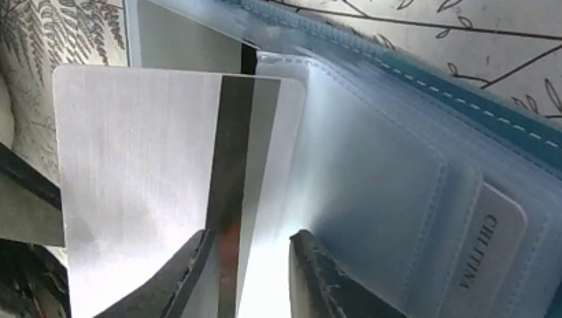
From the camera, how far is the spot at pixel (43, 84)? A rough figure will do. Tell me briefly.
=> About 29 cm from the camera.
Okay, the spot at pixel (522, 313) versus the spot at pixel (169, 155): which one's closer to the camera? Tell me briefly.
=> Closer: the spot at pixel (522, 313)
Check whether the distance from the camera to the spot at pixel (147, 202) exceeds 7 cm. Reply YES or NO.
=> YES
